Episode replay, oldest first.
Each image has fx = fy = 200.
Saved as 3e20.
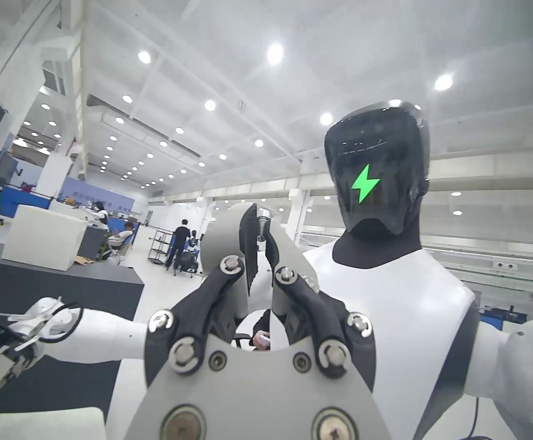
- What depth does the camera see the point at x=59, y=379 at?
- 80 centimeters
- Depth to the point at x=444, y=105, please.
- 289 centimeters
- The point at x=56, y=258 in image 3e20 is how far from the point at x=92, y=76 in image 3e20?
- 570 centimeters
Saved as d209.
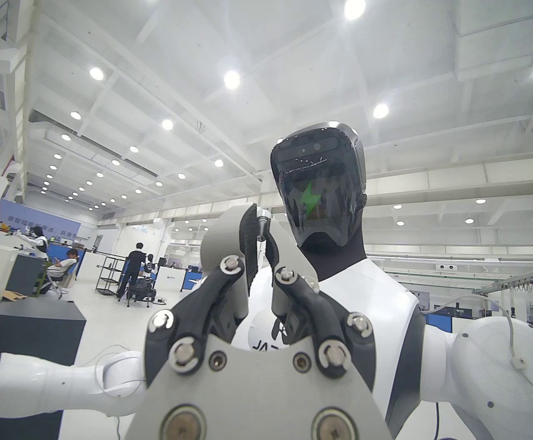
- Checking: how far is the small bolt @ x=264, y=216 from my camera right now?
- 13 centimeters
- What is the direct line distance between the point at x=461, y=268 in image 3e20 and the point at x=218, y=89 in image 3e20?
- 706 centimeters
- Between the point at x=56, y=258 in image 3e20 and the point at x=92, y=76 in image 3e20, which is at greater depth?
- the point at x=92, y=76 in image 3e20
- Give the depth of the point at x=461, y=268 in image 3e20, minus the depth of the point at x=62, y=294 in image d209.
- 107 centimeters
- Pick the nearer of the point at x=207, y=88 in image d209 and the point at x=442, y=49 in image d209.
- the point at x=442, y=49 in image d209
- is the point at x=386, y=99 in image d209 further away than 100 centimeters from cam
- yes
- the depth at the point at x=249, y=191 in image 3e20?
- 704 centimeters
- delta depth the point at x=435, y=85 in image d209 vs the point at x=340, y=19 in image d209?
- 42 centimeters
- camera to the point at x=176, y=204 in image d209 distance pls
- 714 centimeters
